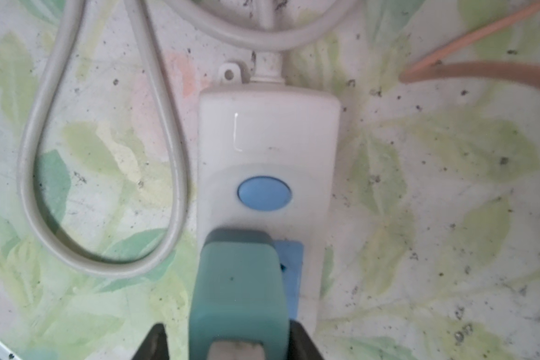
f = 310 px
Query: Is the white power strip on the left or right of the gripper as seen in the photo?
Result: right
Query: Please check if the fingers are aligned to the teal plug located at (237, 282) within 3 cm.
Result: Yep.
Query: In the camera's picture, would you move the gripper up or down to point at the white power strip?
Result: up
